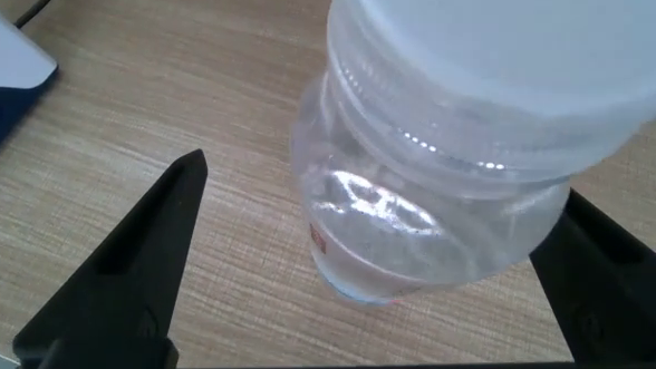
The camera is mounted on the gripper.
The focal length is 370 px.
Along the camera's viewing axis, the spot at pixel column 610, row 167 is 9.6 in out.
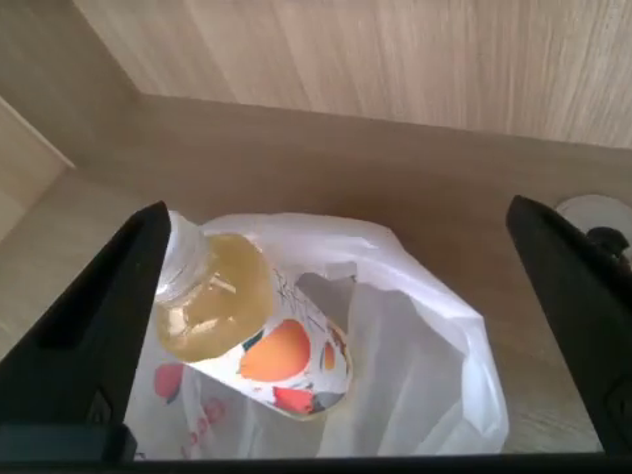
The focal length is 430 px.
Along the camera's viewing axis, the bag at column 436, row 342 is 11.0 in out.
